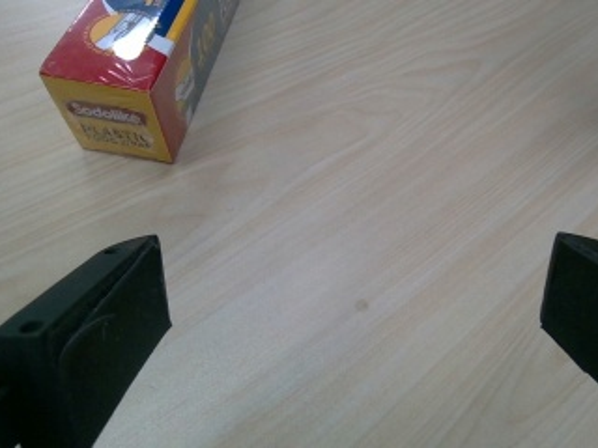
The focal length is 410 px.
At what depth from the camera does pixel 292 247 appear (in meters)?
0.211

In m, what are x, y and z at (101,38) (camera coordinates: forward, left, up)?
(0.199, 0.095, 0.090)

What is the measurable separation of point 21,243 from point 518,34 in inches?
14.83

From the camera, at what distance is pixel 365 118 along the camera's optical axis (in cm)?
26.1

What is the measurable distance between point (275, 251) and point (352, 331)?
0.055 metres

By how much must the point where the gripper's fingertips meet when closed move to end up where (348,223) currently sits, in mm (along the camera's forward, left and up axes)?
(108, -13, 8)

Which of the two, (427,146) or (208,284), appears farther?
(427,146)

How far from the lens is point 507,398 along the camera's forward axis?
0.183 m

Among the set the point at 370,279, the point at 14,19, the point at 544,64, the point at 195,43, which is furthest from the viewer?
the point at 544,64

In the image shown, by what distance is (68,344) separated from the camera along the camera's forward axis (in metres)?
0.061

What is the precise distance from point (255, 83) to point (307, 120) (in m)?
0.045

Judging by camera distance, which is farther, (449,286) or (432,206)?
(432,206)

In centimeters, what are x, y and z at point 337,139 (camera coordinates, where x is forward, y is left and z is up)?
(25.1, -2.4, 5.3)

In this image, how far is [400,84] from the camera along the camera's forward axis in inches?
11.03

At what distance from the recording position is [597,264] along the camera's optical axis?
0.073m

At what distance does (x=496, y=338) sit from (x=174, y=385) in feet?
0.502

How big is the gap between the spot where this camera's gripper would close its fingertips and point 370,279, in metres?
0.098

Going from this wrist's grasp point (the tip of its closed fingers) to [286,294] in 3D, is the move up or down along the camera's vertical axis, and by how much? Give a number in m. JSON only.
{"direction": "down", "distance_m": 0.027}

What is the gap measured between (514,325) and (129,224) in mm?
202

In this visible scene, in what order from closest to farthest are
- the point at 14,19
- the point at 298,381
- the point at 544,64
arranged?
the point at 298,381 < the point at 14,19 < the point at 544,64

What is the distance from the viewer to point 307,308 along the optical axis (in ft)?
0.643

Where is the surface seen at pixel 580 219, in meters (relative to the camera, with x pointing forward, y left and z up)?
(0.238, -0.170, 0.003)

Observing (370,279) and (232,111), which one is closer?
(370,279)

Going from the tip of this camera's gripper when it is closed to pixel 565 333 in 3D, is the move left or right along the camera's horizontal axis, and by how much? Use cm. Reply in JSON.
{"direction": "right", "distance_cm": 4.2}

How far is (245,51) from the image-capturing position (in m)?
0.282

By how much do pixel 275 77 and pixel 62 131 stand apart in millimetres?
133

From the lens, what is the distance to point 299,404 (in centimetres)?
17.5
